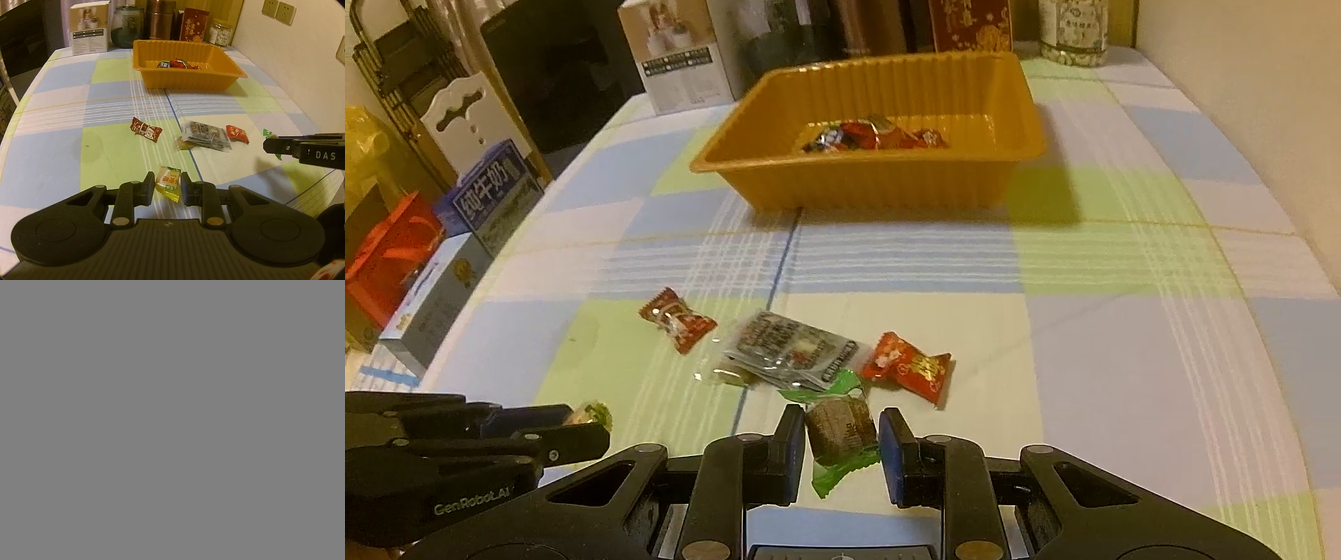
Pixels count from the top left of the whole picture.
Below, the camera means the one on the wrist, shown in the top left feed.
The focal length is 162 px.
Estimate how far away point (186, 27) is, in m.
0.516
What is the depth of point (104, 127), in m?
0.268
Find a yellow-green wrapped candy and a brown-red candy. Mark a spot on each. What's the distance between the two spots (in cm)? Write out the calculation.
Yellow-green wrapped candy: pixel (167, 182), depth: about 15.1 cm
Brown-red candy: pixel (145, 128), depth: about 26.7 cm
Offset across the image: about 6.8 cm
Depth offset = 26.7 - 15.1 = 11.6 cm
Total distance = sqrt(offset across the image^2 + depth offset^2) = sqrt(6.8^2 + 11.6^2) = 13.4 cm
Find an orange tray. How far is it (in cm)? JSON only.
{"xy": [226, 64], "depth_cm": 40.7}
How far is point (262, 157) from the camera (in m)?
0.268
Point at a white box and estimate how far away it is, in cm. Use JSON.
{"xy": [89, 28], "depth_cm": 39.0}
